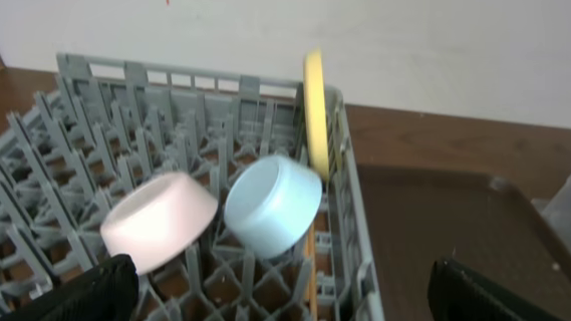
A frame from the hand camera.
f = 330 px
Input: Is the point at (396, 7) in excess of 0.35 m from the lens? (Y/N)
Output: Y
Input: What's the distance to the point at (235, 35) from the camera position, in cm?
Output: ~61.2 cm
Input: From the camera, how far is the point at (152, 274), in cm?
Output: ~34.7 cm
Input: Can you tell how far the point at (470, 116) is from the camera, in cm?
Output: ~71.2 cm
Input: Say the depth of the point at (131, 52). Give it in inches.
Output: ~24.9 in
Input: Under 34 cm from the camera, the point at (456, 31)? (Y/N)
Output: N
